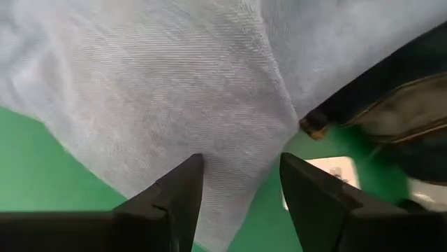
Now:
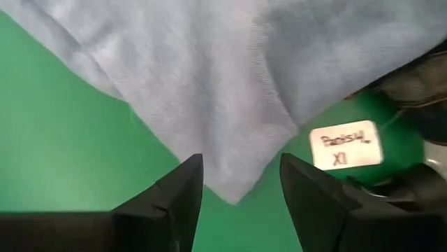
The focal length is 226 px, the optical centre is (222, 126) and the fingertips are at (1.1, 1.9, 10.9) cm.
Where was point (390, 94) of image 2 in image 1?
[366, 128]
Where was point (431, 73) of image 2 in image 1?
[406, 105]
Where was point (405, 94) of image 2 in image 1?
[382, 128]
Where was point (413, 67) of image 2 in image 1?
[387, 98]
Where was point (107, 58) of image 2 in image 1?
[25, 79]
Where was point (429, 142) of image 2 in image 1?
[413, 179]
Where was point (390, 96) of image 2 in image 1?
[367, 130]
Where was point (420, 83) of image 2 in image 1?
[396, 117]
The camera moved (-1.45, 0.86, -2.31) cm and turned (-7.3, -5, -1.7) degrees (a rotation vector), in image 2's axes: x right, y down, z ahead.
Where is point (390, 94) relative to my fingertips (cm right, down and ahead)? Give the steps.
Match in image 1: (366, 128)
Lens distortion: small
Without the rotation = (366, 128) rotated by (7.3, 5, 1.7) degrees = (397, 103)
Shift in y = 103 - 94 = 9 px, too small to triangulate
Depth by eye ≈ 15.4 cm
Right of the camera ≈ 11.6 cm
Down from the camera ≈ -2.2 cm
Offset = (right, down, depth) - fingertips = (11.6, -2.2, 15.4) - (1.1, 1.9, 10.9) = (10.5, -4.1, 4.5) cm
Between the fingers? no
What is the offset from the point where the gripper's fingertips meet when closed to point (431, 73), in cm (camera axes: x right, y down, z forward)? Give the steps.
Match in image 1: (406, 105)
Lens distortion: small
Without the rotation = (406, 105) rotated by (7.3, 5, 1.7) degrees = (447, 79)
Shift in x = 447 - 431 = 16 px
Pixels from centre = 447 - 222 = 225 px
Depth = (focal length × move right - pixels from centre × move ahead) / shift = (226 × (-1.45) - 225 × (-2.31)) / 16 = (-327.7 - (-519.75)) / 16 = 192.05 / 16 = 12.0 cm
Right of the camera = (x - centre x) × depth / focal length = (431 - 222) × 12.0 / 226 = 11.1 cm
Down from the camera = (y - centre y) × depth / focal length = (73 - 126) × 12.0 / 226 = -2.8 cm
Offset = (right, down, depth) - fingertips = (11.1, -2.8, 12.0) - (1.1, 1.9, 10.9) = (10.0, -4.7, 1.1) cm
Between the fingers? no
